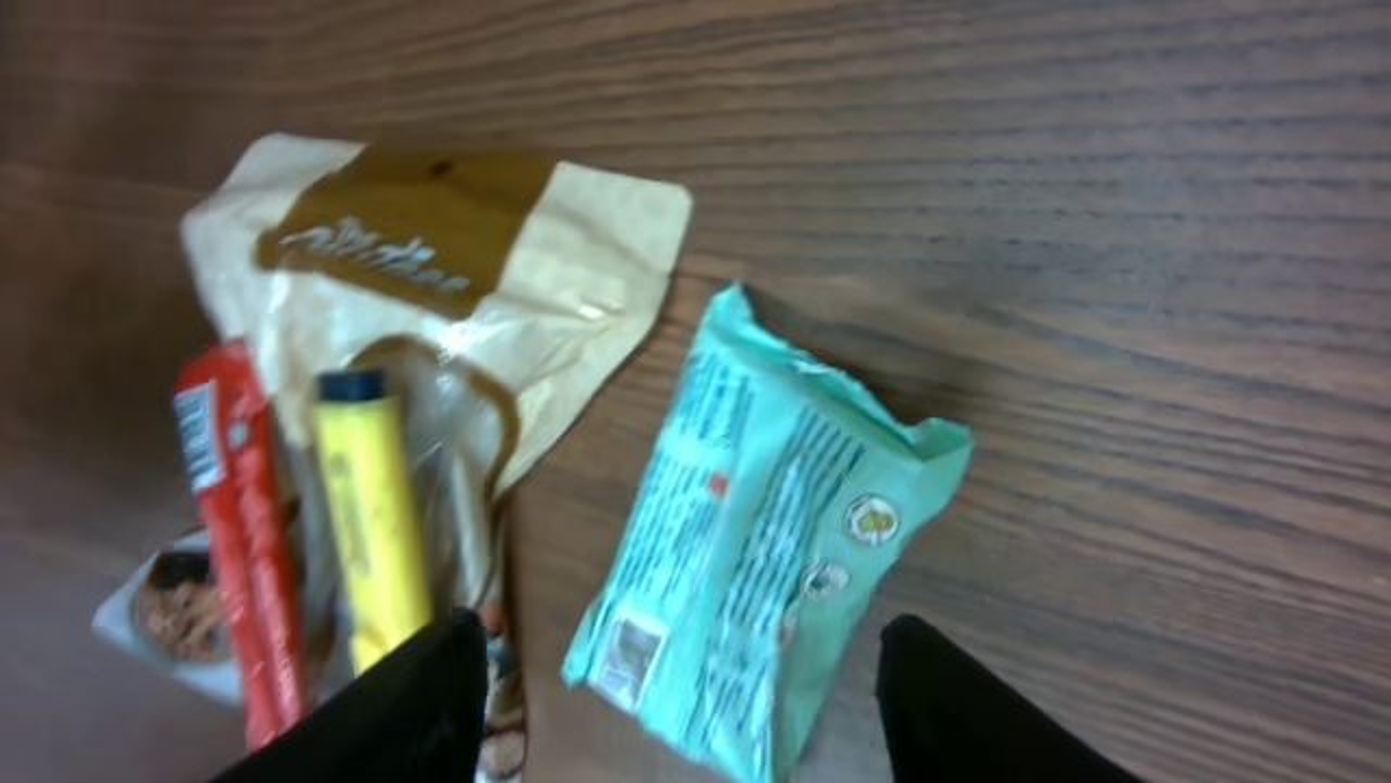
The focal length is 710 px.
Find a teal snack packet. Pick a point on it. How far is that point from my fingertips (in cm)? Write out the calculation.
Where the fingertips would meet: pixel (687, 648), depth ≈ 9.5 cm
Teal snack packet: pixel (750, 547), depth ≈ 17.3 cm
Forward = object depth - fingertip depth = 17.3 - 9.5 = 7.8 cm
Right of the fingertips ≈ 1.5 cm
Down from the fingertips ≈ 0.4 cm
Total distance = sqrt(forward^2 + right^2 + down^2) = sqrt(7.8^2 + 1.5^2 + 0.4^2) = 8.0 cm
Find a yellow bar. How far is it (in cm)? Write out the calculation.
Position in the image: (372, 512)
Edges: (334, 524), (417, 510)
Apparent size = sqrt((417 - 334)^2 + (524 - 510)^2) = 84 px
Actual size ≈ 2.4 cm
Depth = focal length * actual size / apparent size = 710 * 2.4 / 84 = 20.3 cm
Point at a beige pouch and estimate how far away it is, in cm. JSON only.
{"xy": [437, 242], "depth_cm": 19.9}
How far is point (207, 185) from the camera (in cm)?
27.8
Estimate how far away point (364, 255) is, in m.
0.198
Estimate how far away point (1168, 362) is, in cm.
16.8
